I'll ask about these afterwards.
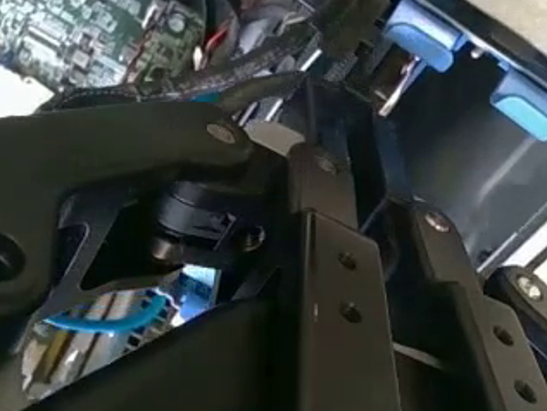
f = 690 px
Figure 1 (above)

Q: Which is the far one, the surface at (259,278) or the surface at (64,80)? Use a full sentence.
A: Between the surface at (259,278) and the surface at (64,80), the one lying at greater depth is the surface at (64,80).
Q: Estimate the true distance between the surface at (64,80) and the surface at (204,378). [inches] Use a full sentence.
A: A string stretched from the surface at (64,80) to the surface at (204,378) would measure 10.6 in.
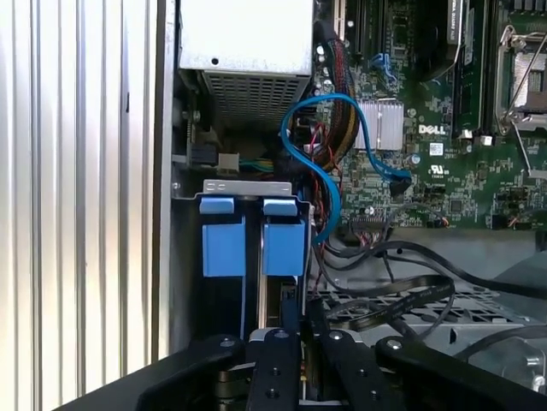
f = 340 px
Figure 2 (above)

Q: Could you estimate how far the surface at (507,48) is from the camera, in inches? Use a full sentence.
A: From the lens, the surface at (507,48) is about 12.5 in away.
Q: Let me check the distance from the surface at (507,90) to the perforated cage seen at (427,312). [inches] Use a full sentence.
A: The actual distance between the surface at (507,90) and the perforated cage seen at (427,312) is close to 8.9 in.
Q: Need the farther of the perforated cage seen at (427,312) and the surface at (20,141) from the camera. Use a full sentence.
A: Depth comparison of the perforated cage seen at (427,312) and the surface at (20,141): the farther is the surface at (20,141).
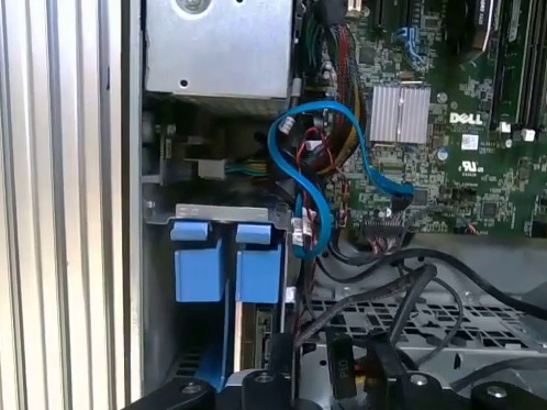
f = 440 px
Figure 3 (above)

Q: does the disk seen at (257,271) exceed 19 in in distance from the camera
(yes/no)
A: no
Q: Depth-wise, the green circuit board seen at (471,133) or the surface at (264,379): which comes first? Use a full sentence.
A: The nearer to the camera, of the green circuit board seen at (471,133) and the surface at (264,379), is the surface at (264,379).
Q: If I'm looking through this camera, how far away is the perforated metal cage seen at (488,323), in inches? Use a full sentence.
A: The perforated metal cage seen at (488,323) lies at roughly 12.5 in from the camera.
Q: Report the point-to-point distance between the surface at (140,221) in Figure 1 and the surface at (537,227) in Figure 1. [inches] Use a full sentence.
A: The surface at (140,221) in Figure 1 and the surface at (537,227) in Figure 1 are 4.1 in apart.
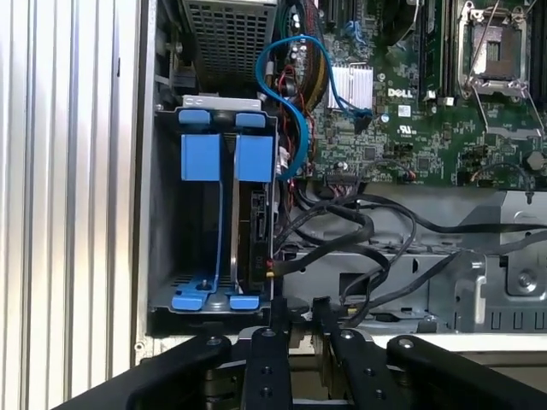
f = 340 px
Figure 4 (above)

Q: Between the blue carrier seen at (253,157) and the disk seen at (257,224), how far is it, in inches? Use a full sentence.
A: The distance of the disk seen at (257,224) from the blue carrier seen at (253,157) is about 1.5 in.
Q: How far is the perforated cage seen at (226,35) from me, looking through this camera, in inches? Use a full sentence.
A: In camera coordinates, the perforated cage seen at (226,35) has a depth of 8.6 in.
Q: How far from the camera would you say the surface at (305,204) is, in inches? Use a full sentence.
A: From the lens, the surface at (305,204) is about 13.3 in away.
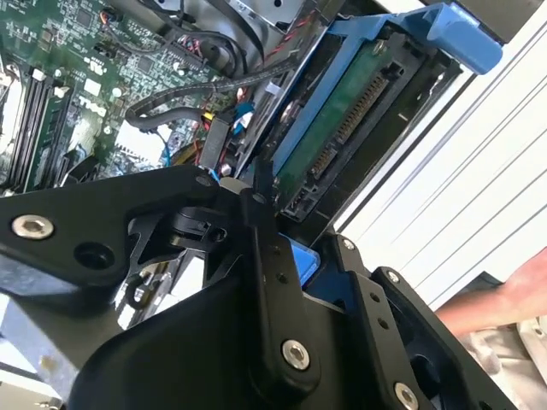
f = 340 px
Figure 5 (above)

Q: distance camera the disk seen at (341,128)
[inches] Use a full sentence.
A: The distance between the lens and the disk seen at (341,128) is 4.9 in.
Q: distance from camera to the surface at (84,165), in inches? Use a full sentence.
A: Relative to the camera, the surface at (84,165) sits at a depth of 12.3 in.
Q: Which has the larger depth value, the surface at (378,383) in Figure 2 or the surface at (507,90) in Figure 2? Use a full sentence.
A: Of the surface at (378,383) in Figure 2 and the surface at (507,90) in Figure 2, the more distant from the viewpoint is the surface at (507,90) in Figure 2.
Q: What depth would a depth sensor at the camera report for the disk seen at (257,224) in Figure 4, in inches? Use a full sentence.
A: The depth of the disk seen at (257,224) in Figure 4 is 7.8 in.
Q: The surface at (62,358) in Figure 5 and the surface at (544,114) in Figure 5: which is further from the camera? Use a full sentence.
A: Looking at the surface at (62,358) in Figure 5 and the surface at (544,114) in Figure 5, the one further back is the surface at (544,114) in Figure 5.
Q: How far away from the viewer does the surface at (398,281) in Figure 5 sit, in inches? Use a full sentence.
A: Along the camera's viewing axis, the surface at (398,281) in Figure 5 is 4.6 in out.
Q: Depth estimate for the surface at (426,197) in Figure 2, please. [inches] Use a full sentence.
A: The surface at (426,197) in Figure 2 lies at roughly 12.5 in from the camera.
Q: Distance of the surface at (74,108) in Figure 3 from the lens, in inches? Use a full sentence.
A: Relative to the camera, the surface at (74,108) in Figure 3 sits at a depth of 14.0 in.
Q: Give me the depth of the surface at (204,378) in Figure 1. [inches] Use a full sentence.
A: The surface at (204,378) in Figure 1 lies at roughly 3.1 in from the camera.
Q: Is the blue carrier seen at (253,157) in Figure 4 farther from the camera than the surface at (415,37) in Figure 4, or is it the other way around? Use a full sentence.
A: Given the blue carrier seen at (253,157) in Figure 4 and the surface at (415,37) in Figure 4, the farther one from the lens is the surface at (415,37) in Figure 4.
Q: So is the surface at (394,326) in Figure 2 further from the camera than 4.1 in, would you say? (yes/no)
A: yes
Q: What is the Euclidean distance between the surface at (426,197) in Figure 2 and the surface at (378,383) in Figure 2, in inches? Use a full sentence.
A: The real-world distance between the surface at (426,197) in Figure 2 and the surface at (378,383) in Figure 2 is approximately 10.8 in.
